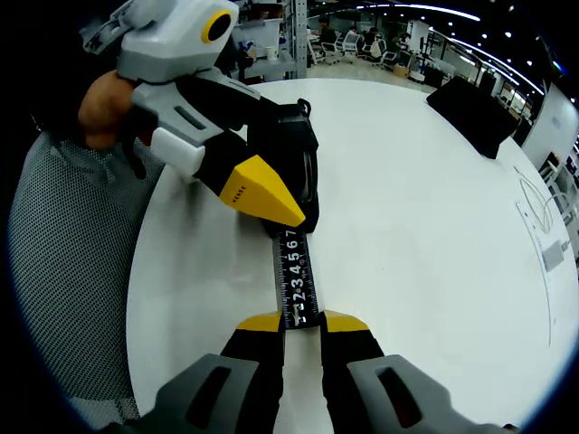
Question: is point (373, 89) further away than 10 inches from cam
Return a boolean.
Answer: True

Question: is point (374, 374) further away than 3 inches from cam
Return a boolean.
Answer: False

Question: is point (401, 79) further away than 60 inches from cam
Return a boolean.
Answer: True

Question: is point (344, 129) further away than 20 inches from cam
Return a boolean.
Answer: False

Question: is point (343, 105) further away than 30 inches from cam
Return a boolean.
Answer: False

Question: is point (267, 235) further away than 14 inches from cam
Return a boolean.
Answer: False

